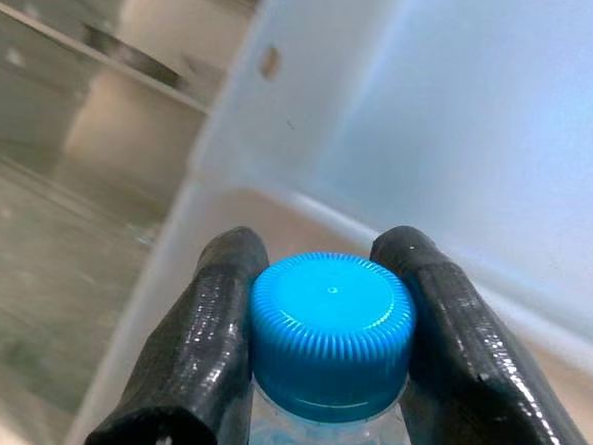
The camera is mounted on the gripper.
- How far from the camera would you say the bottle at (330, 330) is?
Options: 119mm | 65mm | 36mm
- 65mm
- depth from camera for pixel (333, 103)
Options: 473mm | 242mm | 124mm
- 242mm
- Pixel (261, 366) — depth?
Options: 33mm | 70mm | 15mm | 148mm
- 70mm
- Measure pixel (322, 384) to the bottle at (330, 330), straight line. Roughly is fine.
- 8mm
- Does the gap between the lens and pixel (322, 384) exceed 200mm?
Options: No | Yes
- No
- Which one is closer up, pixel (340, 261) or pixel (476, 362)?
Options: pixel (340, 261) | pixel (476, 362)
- pixel (476, 362)
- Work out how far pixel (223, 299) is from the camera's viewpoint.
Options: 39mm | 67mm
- 67mm
